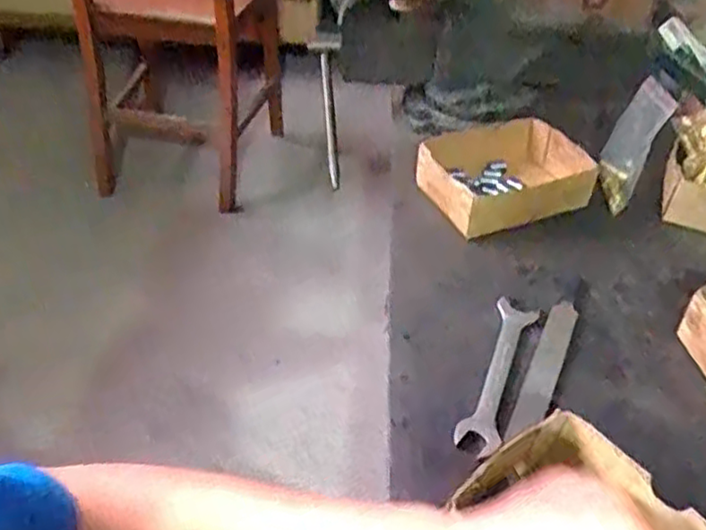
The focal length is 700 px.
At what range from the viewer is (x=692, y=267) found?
28.29 inches

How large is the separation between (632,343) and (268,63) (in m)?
1.88

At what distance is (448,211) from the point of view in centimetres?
71.6

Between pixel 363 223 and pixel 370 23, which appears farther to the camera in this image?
pixel 363 223

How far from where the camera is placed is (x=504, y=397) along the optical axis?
0.56 meters

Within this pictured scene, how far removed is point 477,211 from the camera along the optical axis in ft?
2.31

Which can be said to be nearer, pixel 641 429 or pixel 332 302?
pixel 641 429

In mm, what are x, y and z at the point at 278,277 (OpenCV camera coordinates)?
(-190, 33, 1785)

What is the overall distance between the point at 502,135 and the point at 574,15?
6.97 inches

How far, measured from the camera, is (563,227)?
76.5 centimetres

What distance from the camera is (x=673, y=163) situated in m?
0.78

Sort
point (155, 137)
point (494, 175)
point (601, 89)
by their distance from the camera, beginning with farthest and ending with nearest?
point (155, 137) → point (601, 89) → point (494, 175)

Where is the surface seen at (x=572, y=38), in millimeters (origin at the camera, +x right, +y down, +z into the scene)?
(266, -275, 850)

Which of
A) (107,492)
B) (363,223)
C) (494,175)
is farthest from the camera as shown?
(363,223)

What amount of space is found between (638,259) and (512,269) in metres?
0.15

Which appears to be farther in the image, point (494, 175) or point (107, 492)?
point (494, 175)

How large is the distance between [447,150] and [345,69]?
9.76 inches

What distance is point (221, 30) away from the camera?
5.586 ft

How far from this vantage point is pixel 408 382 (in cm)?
59.3

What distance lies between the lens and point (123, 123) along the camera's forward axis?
199.2 centimetres

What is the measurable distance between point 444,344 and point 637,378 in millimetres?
163

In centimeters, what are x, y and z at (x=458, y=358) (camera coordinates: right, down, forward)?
(8.9, 8.0, 59.6)

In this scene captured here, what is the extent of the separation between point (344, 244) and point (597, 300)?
112.4 cm
